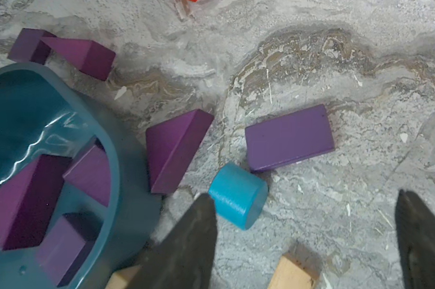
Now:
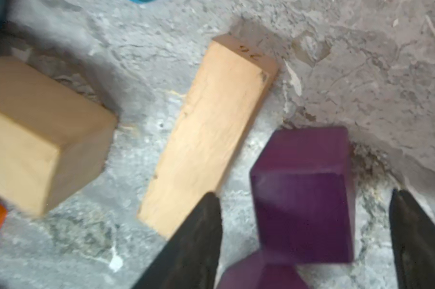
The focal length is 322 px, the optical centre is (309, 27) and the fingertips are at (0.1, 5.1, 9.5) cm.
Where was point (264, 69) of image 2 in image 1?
[312, 276]
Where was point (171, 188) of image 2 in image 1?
out of view
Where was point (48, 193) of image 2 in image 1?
out of view
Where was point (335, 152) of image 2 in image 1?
out of view
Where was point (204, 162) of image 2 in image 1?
out of view
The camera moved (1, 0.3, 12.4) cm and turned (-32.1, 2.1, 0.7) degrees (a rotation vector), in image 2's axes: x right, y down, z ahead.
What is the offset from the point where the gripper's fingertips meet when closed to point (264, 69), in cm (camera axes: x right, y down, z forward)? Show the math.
Same point in image 1: (312, 276)
Lens distortion: small
Without the rotation = (312, 276) rotated by (32.1, -2.1, -0.7) degrees = (302, 59)
Shift in x = 302 - 264 = 38 px
Pixels from centre = 302 - 309 = -7 px
Depth = (focal length · move right - pixels from centre · move ahead) / shift = (322 · 1 - (-7) · 12.4) / 38 = (322 - (-86.8)) / 38 = 408.8 / 38 = 10.8 cm
Right of the camera = (x - centre x) · depth / focal length = (264 - 309) · 10.8 / 322 = -1.5 cm
Down from the camera = (y - centre y) · depth / focal length = (69 - 27) · 10.8 / 322 = 1.4 cm
From the fingertips = (right, down, depth) - fingertips = (-1.5, 1.4, 10.8) - (0.1, 5.1, 9.5) = (-1.6, -3.7, 1.3) cm
Between the fingers? no
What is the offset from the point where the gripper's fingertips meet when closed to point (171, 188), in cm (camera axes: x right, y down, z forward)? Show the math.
Same point in image 1: out of view, so can't triangulate
Depth ≈ 12.1 cm
Right of the camera ≈ -5.2 cm
Down from the camera ≈ 5.7 cm
From the fingertips = (right, down, depth) - fingertips = (-5.2, 5.7, 12.1) - (0.1, 5.1, 9.5) = (-5.3, 0.6, 2.6) cm
Between the fingers? no
